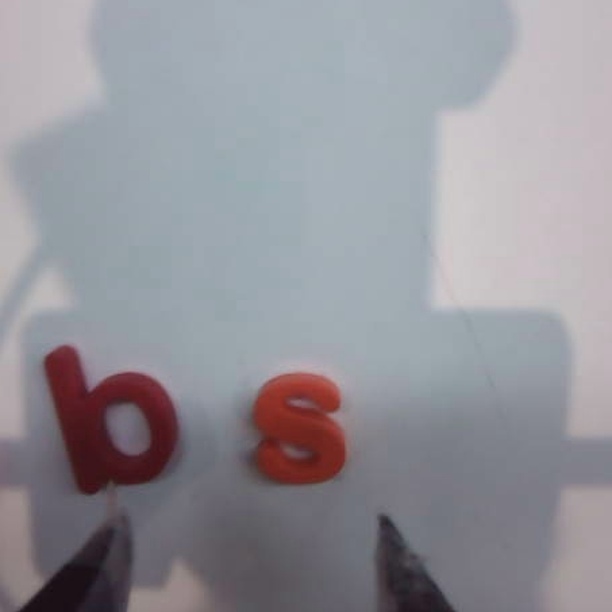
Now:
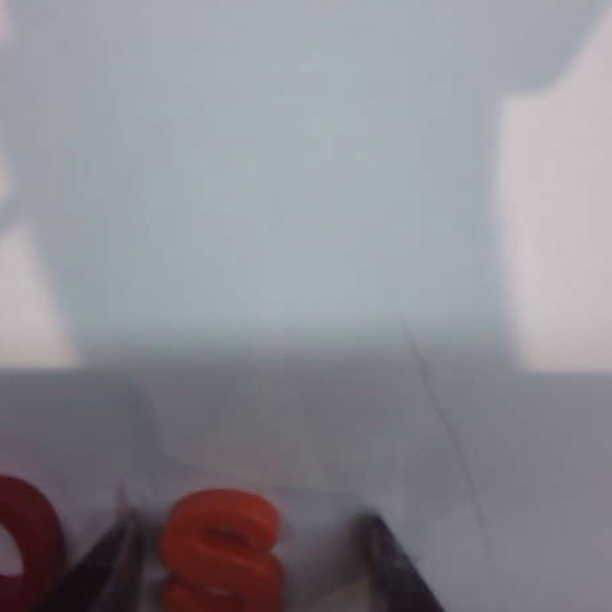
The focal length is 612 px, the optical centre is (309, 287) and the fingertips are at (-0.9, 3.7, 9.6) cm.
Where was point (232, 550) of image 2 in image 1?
[308, 414]
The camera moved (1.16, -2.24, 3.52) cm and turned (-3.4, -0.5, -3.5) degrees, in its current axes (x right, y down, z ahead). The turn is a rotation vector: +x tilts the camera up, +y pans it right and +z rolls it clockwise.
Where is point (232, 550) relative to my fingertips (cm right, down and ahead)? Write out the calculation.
Same point in image 1: (308, 414)
Lens distortion: small
With the camera's turn undone = (308, 414) rotated by (3.4, 0.5, 3.5) degrees = (307, 376)
Disparity in y = 376 - 550 = -174 px
Pixels from centre = 376 - 287 = 89 px
Depth = (focal length × move down - pixels from centre × move ahead) / disparity = (612 × (-2.24) - 89 × 3.52) / (-174) = (-1370.88 - 313.28) / (-174) = -1684.16 / (-174) = 9.7 cm
Right of the camera = (x - centre x) × depth / focal length = (232 - 309) × 9.7 / 612 = -1.2 cm
Down from the camera = (y - centre y) × depth / focal length = (550 - 287) × 9.7 / 612 = 4.2 cm
From the fingertips = (right, down, depth) - fingertips = (-1.2, 4.2, 9.7) - (-0.9, 3.7, 9.6) = (-0.3, 0.5, 0.1) cm
Between the fingers? yes
